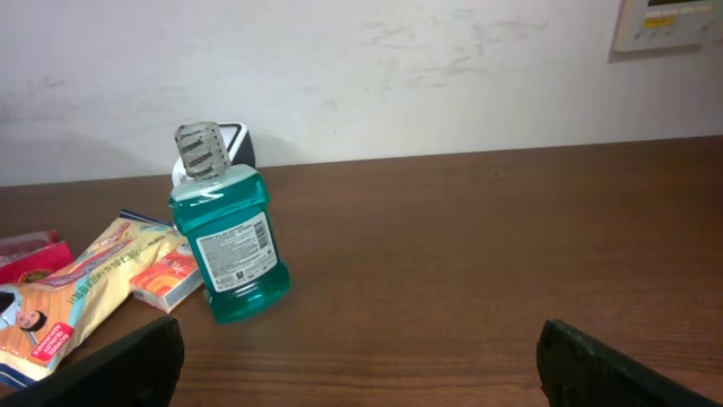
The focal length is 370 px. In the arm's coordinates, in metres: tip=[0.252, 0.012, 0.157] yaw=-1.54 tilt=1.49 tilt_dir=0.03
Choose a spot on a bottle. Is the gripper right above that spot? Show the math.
Bottle: pixel (219, 202)
Where the gripper would land: below the image
Offset right in the image ≈ -0.112 m
Offset up in the image ≈ 0.179 m
Image right, in the arm's axes = (cos(yaw), sin(yaw)) = (cos(-1.54), sin(-1.54)) = (0.031, -1.000)
Image up, in the arm's axes = (-sin(yaw), cos(yaw)) = (1.000, 0.031)
Move = offset right · image right + offset up · image up = -0.112 · (0.031, -1.000) + 0.179 · (1.000, 0.031) = (0.176, 0.118) m
Target = tip + move = (0.252, 0.012) + (0.176, 0.118) = (0.428, 0.130) m
Length of the move = √(0.176² + 0.118²) = 0.212 m
Lined up (within 0.02 m)? 0.212 ≥ 0.02, so no
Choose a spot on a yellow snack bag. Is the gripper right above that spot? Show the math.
Yellow snack bag: pixel (53, 310)
Where the gripper would land: below the image
Offset right in the image ≈ -0.271 m
Offset up in the image ≈ 0.156 m
Image right, in the arm's axes = (cos(yaw), sin(yaw)) = (cos(-1.54), sin(-1.54)) = (0.031, -1.000)
Image up, in the arm's axes = (-sin(yaw), cos(yaw)) = (1.000, 0.031)
Move = offset right · image right + offset up · image up = -0.271 · (0.031, -1.000) + 0.156 · (1.000, 0.031) = (0.148, 0.276) m
Target = tip + move = (0.252, 0.012) + (0.148, 0.276) = (0.400, 0.288) m
Length of the move = √(0.148² + 0.276²) = 0.313 m
Lined up (within 0.02 m)? 0.313 ≥ 0.02, so no
